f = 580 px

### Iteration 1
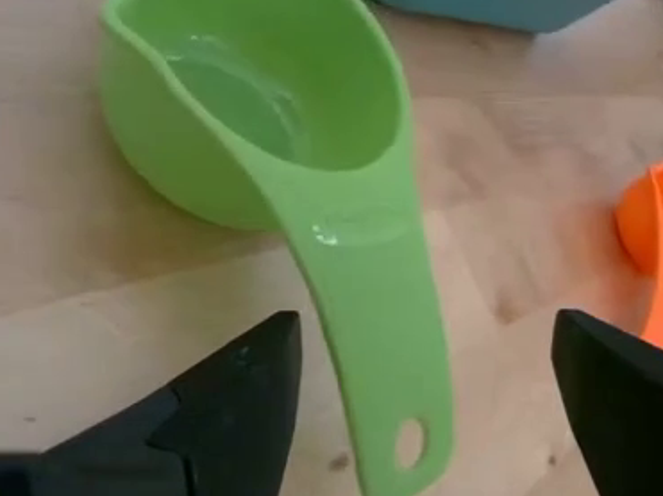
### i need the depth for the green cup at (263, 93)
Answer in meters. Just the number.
0.165

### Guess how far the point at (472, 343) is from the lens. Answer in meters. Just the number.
0.188

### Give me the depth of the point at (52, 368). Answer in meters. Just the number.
0.113

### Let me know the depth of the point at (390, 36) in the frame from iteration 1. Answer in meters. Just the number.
0.235


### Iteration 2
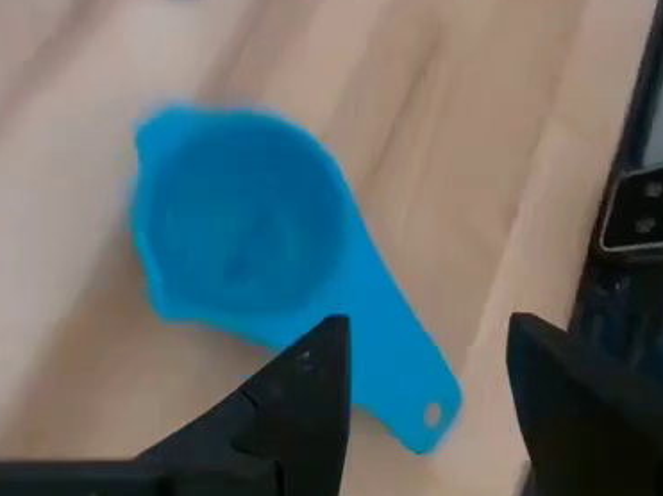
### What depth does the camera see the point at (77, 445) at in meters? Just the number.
0.178


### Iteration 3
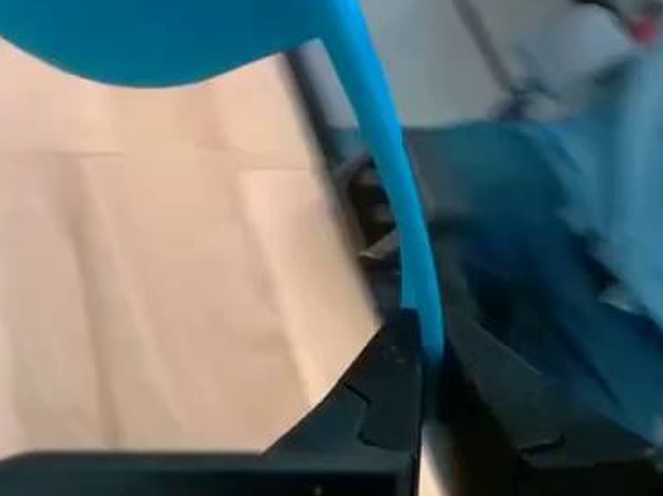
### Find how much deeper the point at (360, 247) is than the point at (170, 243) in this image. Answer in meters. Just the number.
0.040

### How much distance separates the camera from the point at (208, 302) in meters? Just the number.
0.214

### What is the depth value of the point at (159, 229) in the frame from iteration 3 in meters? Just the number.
0.219


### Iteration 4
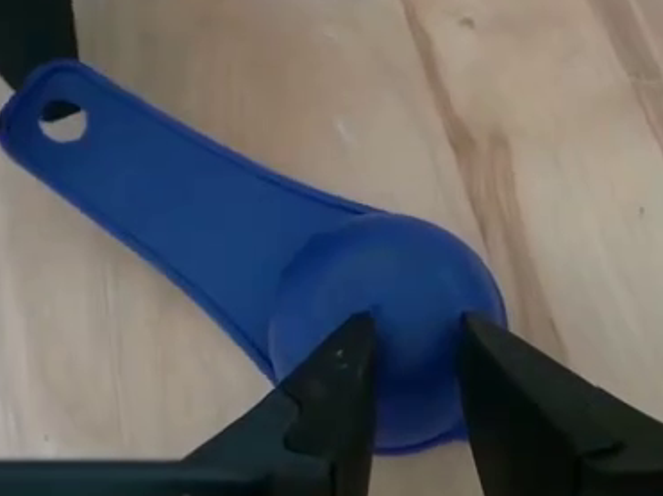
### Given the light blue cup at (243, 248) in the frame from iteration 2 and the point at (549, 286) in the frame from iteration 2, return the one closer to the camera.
light blue cup at (243, 248) in the frame from iteration 2


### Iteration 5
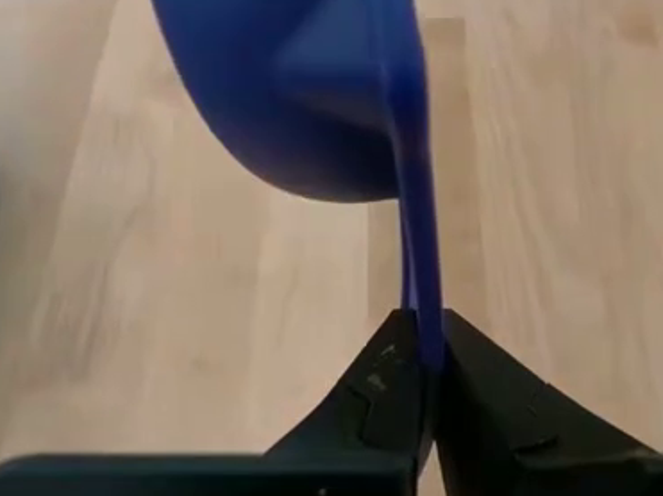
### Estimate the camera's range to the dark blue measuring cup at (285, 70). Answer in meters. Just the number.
0.082

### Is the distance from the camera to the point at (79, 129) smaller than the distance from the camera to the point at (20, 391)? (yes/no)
No.


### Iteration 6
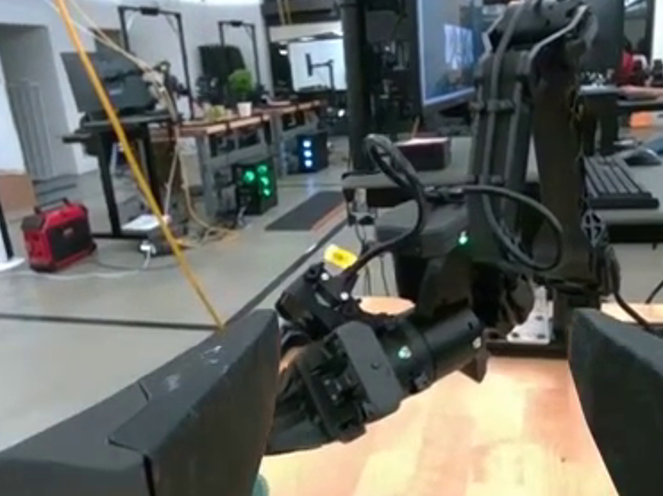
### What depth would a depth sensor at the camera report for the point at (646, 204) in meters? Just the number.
1.023

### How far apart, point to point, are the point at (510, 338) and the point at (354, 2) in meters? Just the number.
0.733

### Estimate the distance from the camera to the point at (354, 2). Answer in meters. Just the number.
1.103

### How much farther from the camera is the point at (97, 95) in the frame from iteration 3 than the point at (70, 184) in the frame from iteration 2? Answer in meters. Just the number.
0.048

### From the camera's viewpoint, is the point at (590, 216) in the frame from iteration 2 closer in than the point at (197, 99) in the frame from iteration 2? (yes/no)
No.

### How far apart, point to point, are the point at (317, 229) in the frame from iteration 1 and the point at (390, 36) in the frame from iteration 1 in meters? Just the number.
0.153

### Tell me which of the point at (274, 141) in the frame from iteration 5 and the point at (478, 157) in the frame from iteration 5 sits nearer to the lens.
point at (274, 141) in the frame from iteration 5

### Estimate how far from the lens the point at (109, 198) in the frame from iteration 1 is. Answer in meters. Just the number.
0.134

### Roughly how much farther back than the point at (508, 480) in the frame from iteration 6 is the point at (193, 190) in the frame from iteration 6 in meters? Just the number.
4.419

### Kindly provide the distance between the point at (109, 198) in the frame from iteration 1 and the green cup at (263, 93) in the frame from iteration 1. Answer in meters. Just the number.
0.054

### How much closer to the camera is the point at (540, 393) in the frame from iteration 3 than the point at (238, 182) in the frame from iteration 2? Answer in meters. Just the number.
0.119

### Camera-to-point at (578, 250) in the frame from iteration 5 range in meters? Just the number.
0.231

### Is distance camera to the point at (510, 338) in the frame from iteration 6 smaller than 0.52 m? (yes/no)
No.

